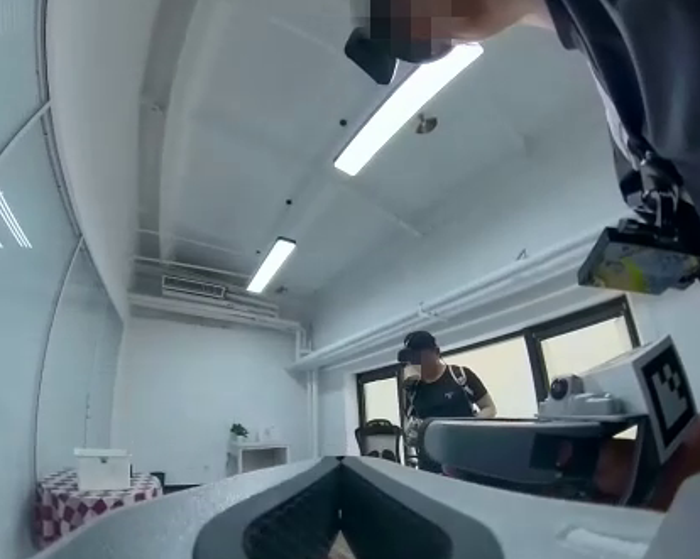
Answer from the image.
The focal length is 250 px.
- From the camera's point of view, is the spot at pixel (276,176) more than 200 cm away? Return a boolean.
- True
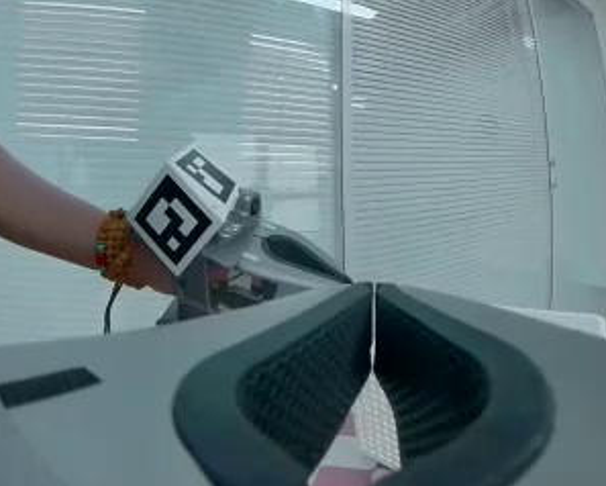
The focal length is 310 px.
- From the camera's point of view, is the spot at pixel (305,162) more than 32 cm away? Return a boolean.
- True
